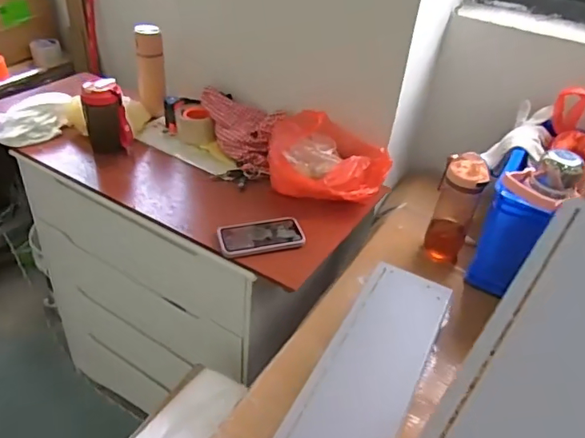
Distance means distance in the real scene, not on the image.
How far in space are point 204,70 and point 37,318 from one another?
3.527 ft

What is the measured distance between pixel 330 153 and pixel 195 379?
54.2 centimetres

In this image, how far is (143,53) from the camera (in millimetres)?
1268

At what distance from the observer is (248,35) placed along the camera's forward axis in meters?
1.211

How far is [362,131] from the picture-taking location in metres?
1.144

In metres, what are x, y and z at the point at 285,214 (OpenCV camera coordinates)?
(-0.015, -0.009, 1.048)

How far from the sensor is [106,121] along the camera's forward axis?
3.751 feet

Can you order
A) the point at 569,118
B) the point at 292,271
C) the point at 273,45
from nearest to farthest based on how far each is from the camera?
the point at 292,271 < the point at 569,118 < the point at 273,45

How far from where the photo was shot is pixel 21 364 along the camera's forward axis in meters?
1.677

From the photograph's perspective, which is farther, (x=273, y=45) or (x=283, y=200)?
(x=273, y=45)

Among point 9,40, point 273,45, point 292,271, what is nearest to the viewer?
point 292,271

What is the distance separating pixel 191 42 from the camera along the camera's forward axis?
127.6 cm

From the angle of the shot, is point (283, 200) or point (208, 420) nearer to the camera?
point (208, 420)

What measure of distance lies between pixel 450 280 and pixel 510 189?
25.1 centimetres

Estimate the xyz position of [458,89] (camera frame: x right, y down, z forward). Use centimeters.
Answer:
(38.9, -30.4, 118.8)

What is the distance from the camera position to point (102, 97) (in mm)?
1103

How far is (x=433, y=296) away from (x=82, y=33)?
4.847 feet

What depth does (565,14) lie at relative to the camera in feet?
3.533

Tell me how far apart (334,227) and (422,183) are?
0.349m

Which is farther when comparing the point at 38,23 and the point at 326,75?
the point at 38,23

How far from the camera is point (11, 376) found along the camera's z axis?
5.404ft

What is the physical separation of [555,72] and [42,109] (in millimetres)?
1165

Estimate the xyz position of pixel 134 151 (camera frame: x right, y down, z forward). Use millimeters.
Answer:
(-381, -163, 1221)
